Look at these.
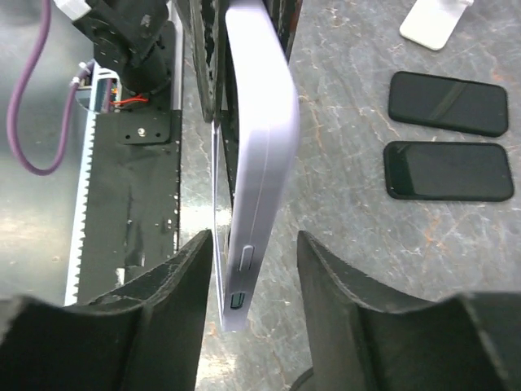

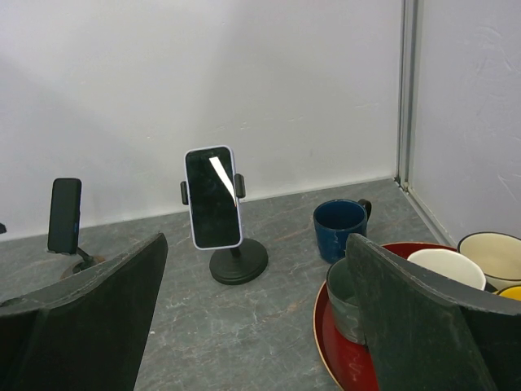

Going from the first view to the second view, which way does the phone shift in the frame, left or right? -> left
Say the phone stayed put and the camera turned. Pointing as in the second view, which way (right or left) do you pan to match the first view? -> left
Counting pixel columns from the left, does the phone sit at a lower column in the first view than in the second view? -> no
